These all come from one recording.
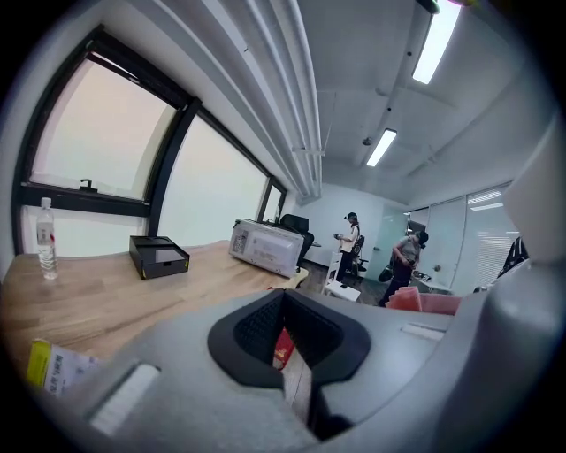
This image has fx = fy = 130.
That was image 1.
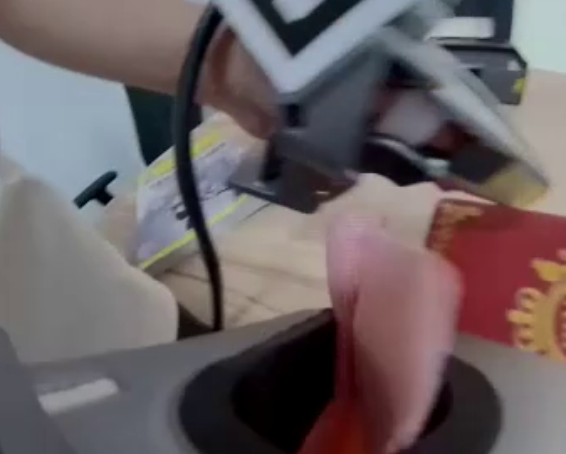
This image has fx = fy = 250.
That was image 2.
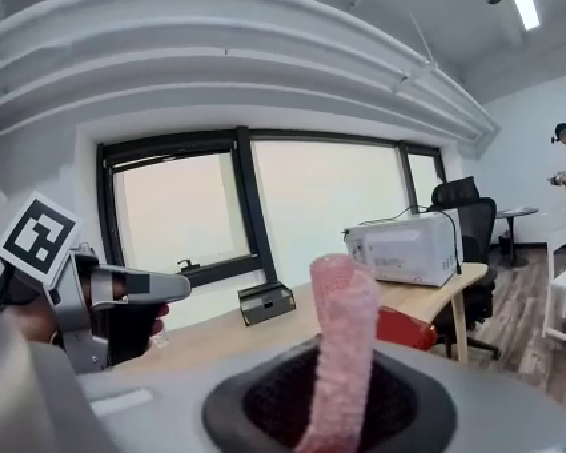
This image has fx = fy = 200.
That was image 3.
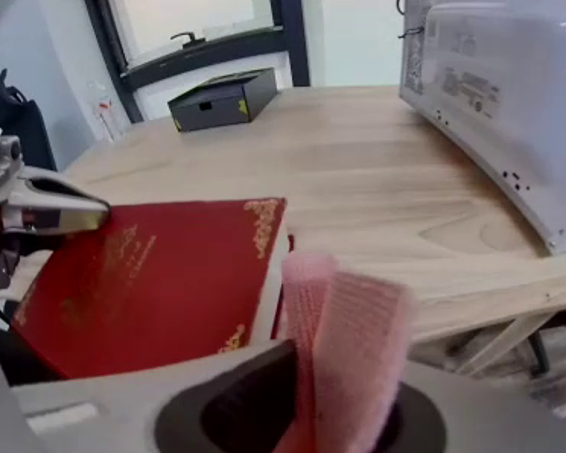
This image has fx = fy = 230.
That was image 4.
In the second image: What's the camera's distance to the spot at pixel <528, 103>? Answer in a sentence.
It's 0.28 m away.

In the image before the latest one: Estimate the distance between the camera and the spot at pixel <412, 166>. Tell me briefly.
Estimated at 2.08 m.

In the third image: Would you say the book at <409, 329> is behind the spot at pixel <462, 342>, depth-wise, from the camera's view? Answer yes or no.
no

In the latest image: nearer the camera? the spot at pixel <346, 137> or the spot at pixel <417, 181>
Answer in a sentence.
The spot at pixel <417, 181> is nearer.

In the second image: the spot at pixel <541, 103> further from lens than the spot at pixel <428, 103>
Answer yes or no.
yes

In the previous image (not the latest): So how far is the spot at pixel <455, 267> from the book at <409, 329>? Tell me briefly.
Close to 0.43 m.

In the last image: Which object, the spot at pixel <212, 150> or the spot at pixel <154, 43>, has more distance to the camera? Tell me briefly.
The spot at pixel <154, 43>.

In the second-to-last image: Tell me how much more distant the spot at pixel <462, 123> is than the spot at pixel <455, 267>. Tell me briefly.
Looks like 1.32 m.

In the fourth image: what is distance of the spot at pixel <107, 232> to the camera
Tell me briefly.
Depth: 0.22 m.

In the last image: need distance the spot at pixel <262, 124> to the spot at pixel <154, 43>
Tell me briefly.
Close to 1.01 m.

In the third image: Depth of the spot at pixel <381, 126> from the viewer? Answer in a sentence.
It's about 1.57 m away.

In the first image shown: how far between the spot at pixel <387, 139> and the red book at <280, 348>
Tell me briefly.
Around 2.87 m.

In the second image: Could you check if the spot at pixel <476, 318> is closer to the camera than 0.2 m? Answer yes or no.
yes

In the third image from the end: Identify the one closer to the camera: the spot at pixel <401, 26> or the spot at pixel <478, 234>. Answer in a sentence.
The spot at pixel <401, 26> is closer.

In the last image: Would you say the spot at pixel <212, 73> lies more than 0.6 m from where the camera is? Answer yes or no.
yes

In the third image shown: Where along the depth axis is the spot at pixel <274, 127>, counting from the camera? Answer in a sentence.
It's roughly 1.46 m from the lens.

